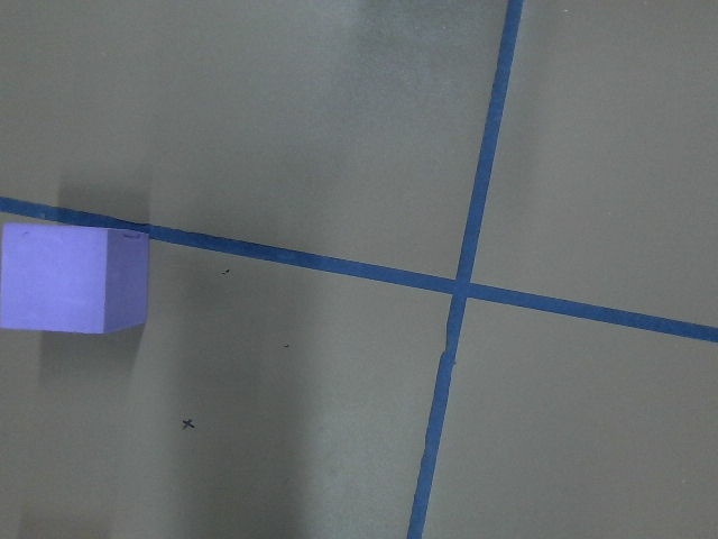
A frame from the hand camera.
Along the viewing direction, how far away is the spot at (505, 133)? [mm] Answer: approximately 358 mm
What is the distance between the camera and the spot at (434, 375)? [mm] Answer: approximately 361 mm
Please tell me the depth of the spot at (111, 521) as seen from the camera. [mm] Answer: approximately 358 mm
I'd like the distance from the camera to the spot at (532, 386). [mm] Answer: approximately 362 mm
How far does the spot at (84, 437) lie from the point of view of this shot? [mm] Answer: approximately 356 mm
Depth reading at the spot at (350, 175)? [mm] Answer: approximately 356 mm
